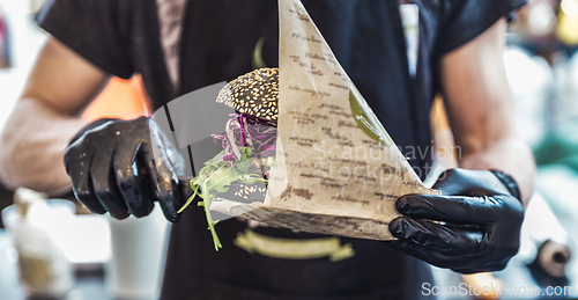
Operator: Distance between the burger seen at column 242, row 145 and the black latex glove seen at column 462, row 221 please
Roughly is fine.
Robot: Roughly 188 mm in a straight line.
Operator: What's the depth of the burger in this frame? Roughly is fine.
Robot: I'd estimate 323 mm.
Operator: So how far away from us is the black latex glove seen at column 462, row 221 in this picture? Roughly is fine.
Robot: The depth is 333 mm.
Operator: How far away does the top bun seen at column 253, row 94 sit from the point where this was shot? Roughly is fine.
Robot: Close to 319 mm.
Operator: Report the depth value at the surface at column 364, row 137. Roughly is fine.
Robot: I'd say 303 mm.
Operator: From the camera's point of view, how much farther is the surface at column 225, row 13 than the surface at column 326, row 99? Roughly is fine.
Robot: It's 160 mm farther away.
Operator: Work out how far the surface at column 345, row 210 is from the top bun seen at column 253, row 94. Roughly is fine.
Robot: Roughly 112 mm in a straight line.
